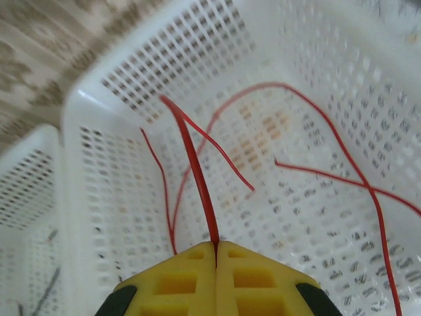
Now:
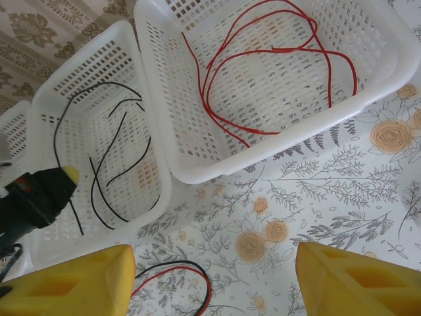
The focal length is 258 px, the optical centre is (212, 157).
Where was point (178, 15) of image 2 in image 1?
[133, 107]
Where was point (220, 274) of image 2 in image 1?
out of view
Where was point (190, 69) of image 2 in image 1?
[154, 185]
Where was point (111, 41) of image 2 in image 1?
[37, 151]
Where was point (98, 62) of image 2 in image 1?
[23, 175]
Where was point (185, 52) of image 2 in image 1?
[146, 158]
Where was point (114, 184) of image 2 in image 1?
out of view
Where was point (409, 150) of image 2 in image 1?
out of view
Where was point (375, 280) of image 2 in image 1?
on the gripper
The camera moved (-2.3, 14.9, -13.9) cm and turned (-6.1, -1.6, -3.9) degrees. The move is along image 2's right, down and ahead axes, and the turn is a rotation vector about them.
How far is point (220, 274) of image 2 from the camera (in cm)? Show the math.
In image 1: out of view, so can't triangulate
Depth ≈ 34.6 cm
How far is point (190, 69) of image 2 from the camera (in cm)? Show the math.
In image 1: (154, 185)
Lens distortion: small
With the camera's turn undone = (154, 185) rotated by (6.1, 1.6, 3.9) degrees = (161, 154)
Shift in y = 154 - 69 = 85 px
Pixels from centre = 154 - 157 = -3 px
Depth = (focal length * move down - pixels from centre * move ahead) / shift = (258 * 14.9 - (-3) * (-13.9)) / 85 = (3844.2 - 41.7) / 85 = 3802.5 / 85 = 44.7 cm
